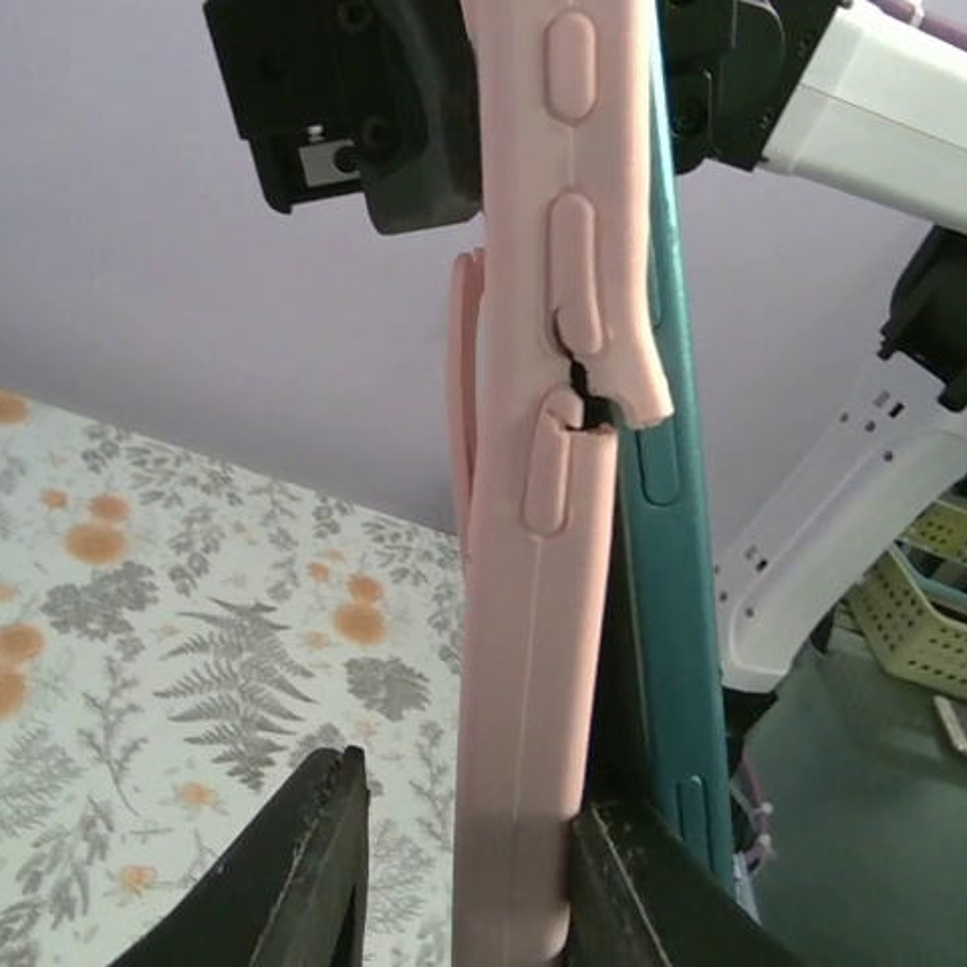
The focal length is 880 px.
**to get to the pink case near (x=550, y=291), which way does the gripper go and how far on each axis
Answer in cm. Round it.**
right by 1, then up by 6, then back by 0

